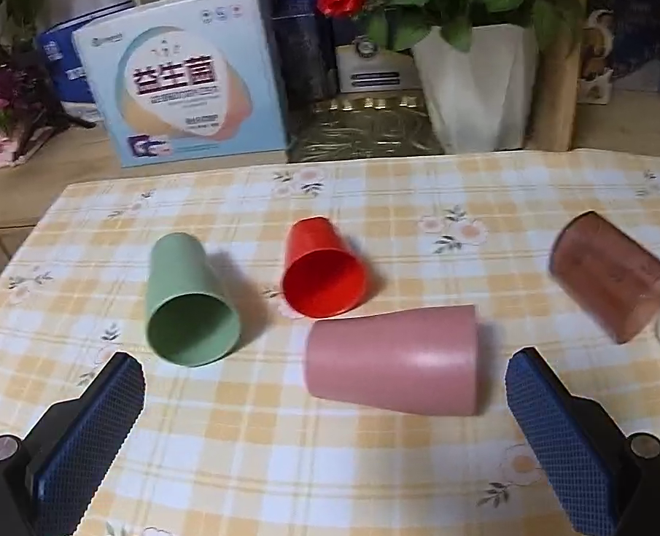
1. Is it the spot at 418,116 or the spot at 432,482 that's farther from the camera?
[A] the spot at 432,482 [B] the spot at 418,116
B
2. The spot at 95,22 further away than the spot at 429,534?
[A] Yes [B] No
A
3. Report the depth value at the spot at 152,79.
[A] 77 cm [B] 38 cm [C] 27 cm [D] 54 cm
D
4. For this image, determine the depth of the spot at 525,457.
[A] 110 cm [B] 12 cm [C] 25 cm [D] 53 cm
C
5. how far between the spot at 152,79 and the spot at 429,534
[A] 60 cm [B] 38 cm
A
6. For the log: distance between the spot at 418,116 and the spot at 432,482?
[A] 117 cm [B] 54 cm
B
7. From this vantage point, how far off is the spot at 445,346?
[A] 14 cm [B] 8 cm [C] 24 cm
C
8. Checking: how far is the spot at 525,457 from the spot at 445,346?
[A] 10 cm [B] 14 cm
A
